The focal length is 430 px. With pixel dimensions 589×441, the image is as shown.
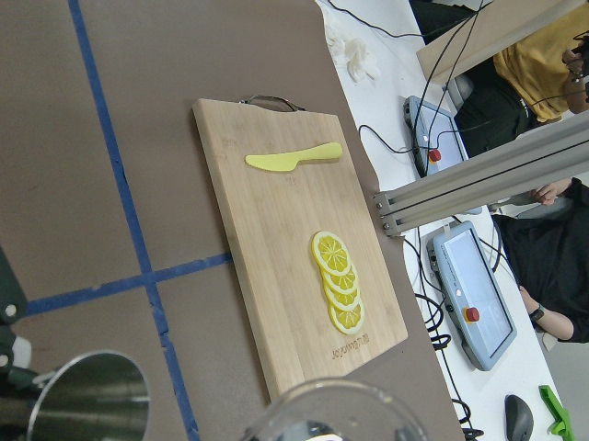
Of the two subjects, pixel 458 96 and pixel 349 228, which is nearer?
pixel 349 228

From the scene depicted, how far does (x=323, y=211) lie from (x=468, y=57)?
0.85m

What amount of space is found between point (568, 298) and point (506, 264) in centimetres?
56.2

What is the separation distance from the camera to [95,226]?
354mm

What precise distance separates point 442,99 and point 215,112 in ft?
3.16

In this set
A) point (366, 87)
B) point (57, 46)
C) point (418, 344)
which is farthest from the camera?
point (366, 87)

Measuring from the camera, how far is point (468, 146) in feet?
4.39

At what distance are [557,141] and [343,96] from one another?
0.32 metres

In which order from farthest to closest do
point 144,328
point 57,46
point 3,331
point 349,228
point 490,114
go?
1. point 490,114
2. point 349,228
3. point 57,46
4. point 144,328
5. point 3,331

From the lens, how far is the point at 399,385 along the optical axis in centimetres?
55.8

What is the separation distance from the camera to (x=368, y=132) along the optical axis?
903 mm

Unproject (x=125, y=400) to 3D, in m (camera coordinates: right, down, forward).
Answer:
(-0.070, 0.074, 0.174)

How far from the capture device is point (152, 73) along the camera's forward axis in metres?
0.44

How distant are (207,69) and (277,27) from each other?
175mm

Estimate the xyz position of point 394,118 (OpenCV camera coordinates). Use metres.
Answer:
(0.232, -0.236, 1.000)

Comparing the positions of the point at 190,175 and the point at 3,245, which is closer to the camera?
the point at 3,245

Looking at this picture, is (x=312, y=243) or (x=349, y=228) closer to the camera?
(x=312, y=243)

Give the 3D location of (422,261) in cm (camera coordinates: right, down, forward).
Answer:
(26.5, 8.8, 88.6)

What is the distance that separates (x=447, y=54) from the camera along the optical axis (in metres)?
1.15

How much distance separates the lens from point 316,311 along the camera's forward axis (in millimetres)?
473

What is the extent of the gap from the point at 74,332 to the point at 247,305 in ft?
0.52

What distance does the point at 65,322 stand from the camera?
0.32 meters

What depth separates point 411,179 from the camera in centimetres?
96.8
